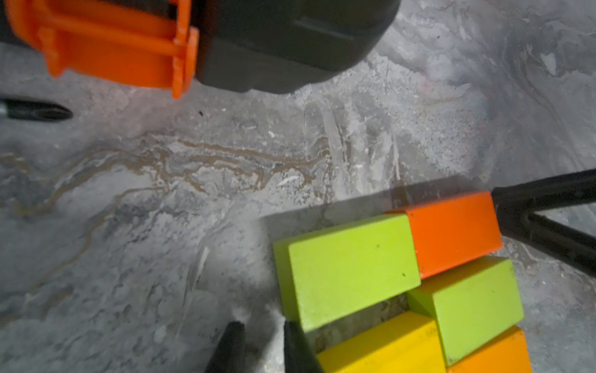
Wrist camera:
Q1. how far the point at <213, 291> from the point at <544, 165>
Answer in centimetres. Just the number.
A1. 23.4

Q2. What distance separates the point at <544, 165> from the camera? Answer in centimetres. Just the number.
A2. 20.4

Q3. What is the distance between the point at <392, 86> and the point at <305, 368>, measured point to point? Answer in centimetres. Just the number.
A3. 13.1

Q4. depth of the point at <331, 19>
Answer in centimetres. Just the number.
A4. 6.8

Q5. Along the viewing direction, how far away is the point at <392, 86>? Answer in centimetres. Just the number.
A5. 14.7

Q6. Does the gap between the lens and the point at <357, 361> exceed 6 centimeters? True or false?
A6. True

